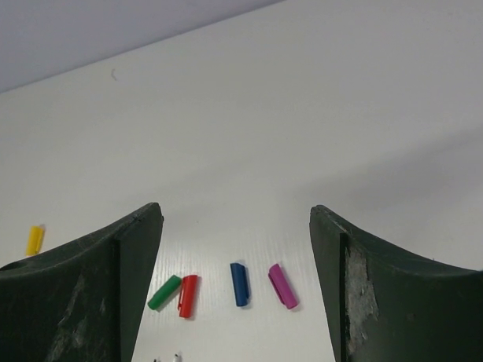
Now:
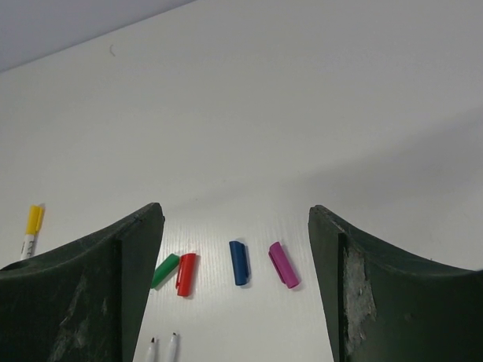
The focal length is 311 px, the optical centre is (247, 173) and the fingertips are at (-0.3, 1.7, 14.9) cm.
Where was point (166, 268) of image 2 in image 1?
[168, 289]
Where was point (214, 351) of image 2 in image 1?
out of view
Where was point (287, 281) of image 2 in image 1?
[286, 302]
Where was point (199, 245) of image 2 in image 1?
[200, 267]
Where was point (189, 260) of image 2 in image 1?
[190, 281]
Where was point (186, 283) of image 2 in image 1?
[188, 305]
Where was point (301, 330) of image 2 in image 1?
[300, 350]
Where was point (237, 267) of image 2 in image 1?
[238, 288]
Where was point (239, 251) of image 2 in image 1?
[240, 273]
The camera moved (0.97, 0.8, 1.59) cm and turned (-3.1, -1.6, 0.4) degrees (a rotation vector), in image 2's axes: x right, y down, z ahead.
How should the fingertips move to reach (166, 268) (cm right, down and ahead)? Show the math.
In image 1: (168, 289)
Lens distortion: small
Corrected for the turn = (168, 289) rotated by (3.1, 1.6, -0.4) degrees = (179, 270)
Shift in x = 179 − 166 = 13 px
Pixels from centre = 179 − 247 = -68 px
Depth = (focal length × move right − pixels from centre × move ahead) ÷ shift = (311 × 0.97 − (-68) × 1.59) ÷ 13 = (301.67 − (-108.12)) ÷ 13 = 409.79 ÷ 13 = 31.5 cm
Right of the camera = (x − centre x) × depth ÷ focal length = (166 − 247) × 31.5 ÷ 311 = -8.2 cm
Down from the camera = (y − centre y) × depth ÷ focal length = (268 − 173) × 31.5 ÷ 311 = 9.6 cm
Offset = (right, down, depth) − fingertips = (-8.2, 9.6, 31.5) − (-0.3, 1.7, 14.9) = (-7.9, 7.9, 16.6) cm
Between the fingers? no
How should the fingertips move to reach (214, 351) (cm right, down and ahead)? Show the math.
In image 1: out of view, so can't triangulate
Depth ≈ 26.9 cm
Right of the camera ≈ -2.9 cm
Down from the camera ≈ 15.6 cm
Offset = (right, down, depth) − fingertips = (-2.9, 15.6, 26.9) − (-0.3, 1.7, 14.9) = (-2.6, 13.9, 12.0) cm
Between the fingers? no
